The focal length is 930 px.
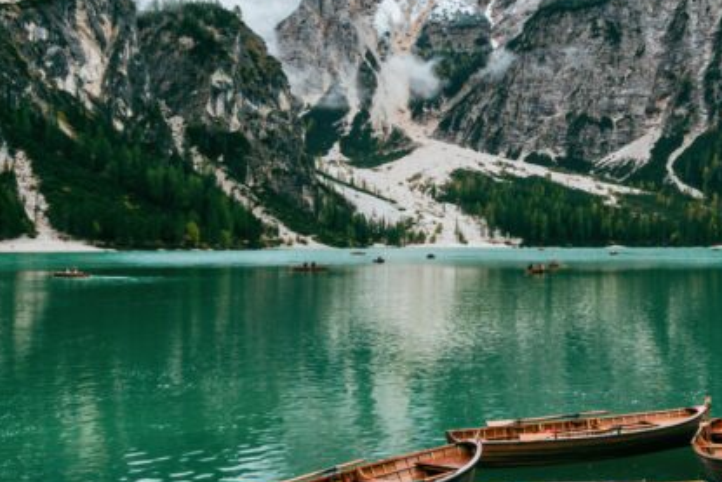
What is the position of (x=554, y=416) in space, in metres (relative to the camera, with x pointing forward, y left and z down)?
(38.83, -8.24, 7.54)

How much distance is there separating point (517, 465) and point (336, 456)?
738 centimetres

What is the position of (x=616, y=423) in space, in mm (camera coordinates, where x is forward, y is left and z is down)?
(36625, -10375, 7516)

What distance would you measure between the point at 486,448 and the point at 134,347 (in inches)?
1735

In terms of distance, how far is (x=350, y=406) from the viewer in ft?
159

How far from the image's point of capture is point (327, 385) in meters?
54.7

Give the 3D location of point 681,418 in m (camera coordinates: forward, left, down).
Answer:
(35.54, -12.75, 7.22)

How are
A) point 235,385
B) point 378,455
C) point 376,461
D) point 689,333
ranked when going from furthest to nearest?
point 689,333, point 235,385, point 378,455, point 376,461

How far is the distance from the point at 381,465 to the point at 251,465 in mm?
8525

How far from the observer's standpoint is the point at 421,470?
30.8 m

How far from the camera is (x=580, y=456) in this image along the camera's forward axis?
3474 centimetres

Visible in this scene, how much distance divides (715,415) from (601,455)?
986cm

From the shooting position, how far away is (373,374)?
2273 inches

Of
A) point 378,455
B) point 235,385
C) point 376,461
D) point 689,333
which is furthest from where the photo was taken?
point 689,333

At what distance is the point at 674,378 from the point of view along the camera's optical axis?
51724 millimetres

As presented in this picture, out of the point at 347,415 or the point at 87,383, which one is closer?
the point at 347,415

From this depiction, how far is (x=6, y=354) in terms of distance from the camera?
70995 mm

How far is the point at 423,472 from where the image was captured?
30674 millimetres

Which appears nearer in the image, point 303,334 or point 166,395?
point 166,395

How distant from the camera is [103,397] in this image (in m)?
53.2

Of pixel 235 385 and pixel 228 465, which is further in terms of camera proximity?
pixel 235 385

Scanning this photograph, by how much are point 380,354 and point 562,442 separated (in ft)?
109

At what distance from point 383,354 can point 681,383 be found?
23.2 m
